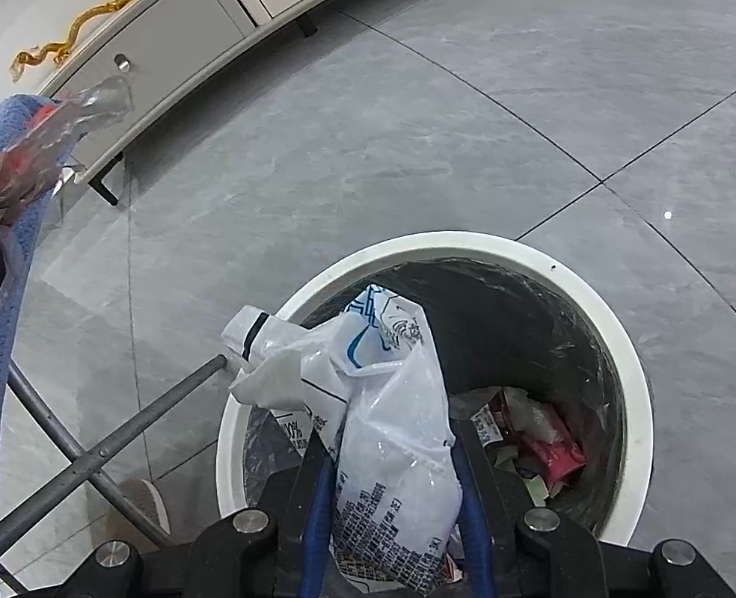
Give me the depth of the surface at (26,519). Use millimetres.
Roughly 232mm
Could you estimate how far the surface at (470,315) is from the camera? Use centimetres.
Roughly 31.2cm
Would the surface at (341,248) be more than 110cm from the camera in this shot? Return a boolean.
False
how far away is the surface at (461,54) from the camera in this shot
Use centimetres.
Roughly 82.7cm
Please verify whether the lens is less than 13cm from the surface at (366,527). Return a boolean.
True
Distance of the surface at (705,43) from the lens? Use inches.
Roughly 23.3in
